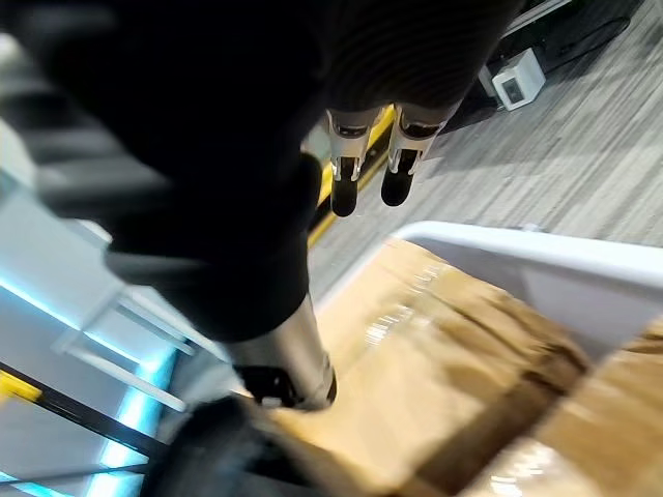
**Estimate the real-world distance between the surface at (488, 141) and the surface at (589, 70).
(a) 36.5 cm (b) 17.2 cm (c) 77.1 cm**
a

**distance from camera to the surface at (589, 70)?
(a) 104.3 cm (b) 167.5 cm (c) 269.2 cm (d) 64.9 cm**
a

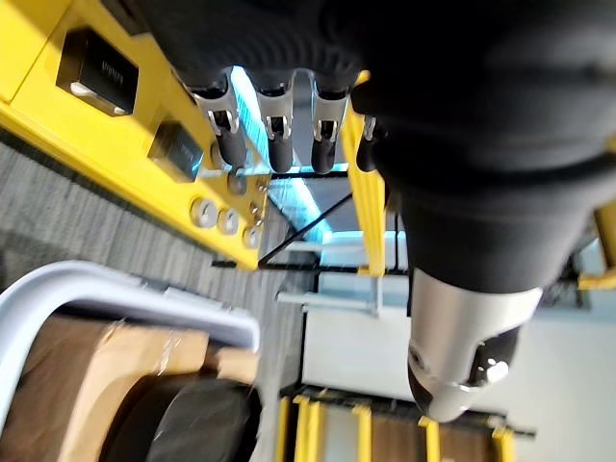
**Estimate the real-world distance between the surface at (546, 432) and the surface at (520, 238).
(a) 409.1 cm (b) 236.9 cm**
b

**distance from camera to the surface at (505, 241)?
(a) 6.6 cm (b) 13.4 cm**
a

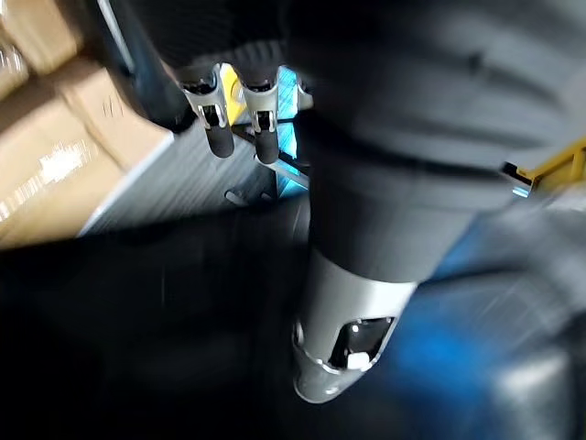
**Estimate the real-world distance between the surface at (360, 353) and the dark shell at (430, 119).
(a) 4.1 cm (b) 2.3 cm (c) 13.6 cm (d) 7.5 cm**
d

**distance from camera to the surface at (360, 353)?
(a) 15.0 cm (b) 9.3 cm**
b

